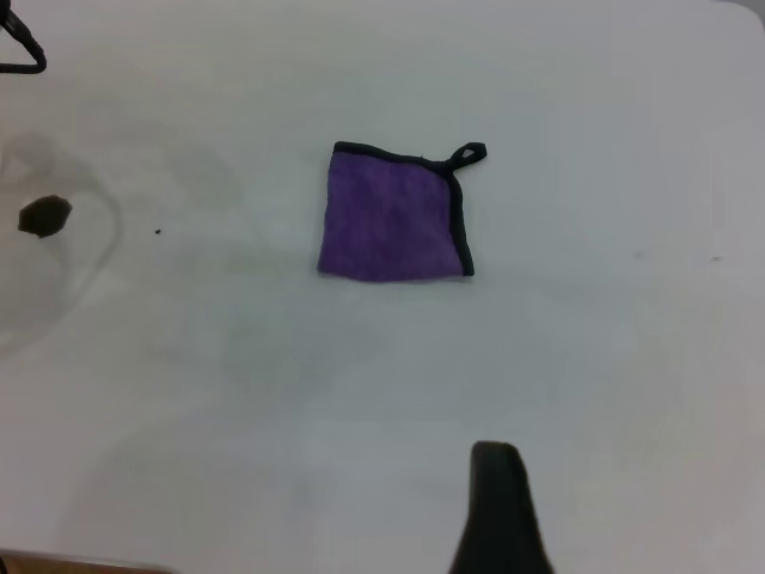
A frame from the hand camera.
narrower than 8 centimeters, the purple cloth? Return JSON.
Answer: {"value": false}
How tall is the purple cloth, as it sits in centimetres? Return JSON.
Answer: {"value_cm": 1.6}
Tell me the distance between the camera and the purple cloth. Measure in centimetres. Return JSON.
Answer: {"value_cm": 56.1}
